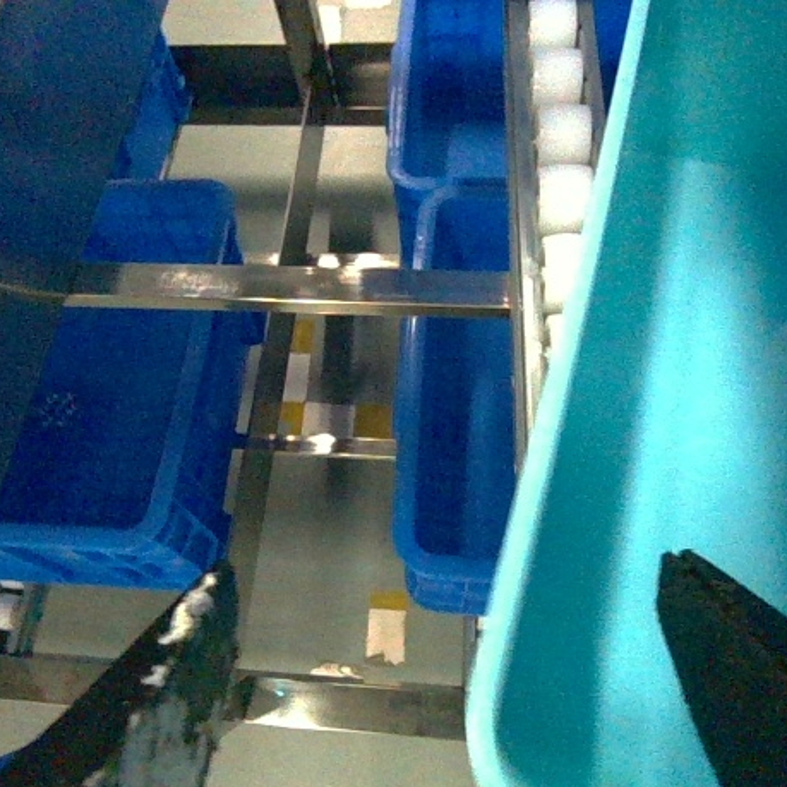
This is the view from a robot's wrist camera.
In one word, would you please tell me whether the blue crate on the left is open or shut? Open
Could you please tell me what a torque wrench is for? It tightens a bolt or nut to a chosen torque.
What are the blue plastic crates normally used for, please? Storing and carrying items.
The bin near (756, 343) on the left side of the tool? no
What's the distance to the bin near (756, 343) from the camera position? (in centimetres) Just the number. 22.9
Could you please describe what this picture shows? A close view looks down past a smooth teal container and a row of white rollers to several plastic crates and a shiny metal frame, with dark gripper fingers at the lower edges.
